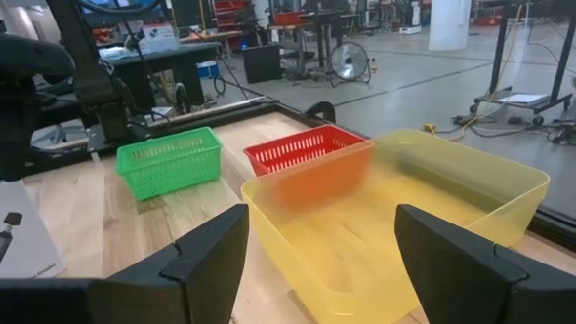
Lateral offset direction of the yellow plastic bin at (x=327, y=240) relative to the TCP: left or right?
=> right
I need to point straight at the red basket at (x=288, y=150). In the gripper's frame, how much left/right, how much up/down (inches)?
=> left: 0.7 in; down: 3.9 in
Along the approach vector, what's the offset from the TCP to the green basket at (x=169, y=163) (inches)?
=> 13.2 in
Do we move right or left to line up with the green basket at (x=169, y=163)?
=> left
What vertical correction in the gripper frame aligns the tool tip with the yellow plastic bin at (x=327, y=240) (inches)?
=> down: 5.8 in
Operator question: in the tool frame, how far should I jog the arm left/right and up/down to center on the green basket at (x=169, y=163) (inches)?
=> left: 7.6 in; down: 4.3 in
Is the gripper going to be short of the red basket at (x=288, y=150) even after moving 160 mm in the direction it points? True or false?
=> true
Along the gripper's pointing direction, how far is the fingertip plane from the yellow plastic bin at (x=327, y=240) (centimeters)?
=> 19.8 cm
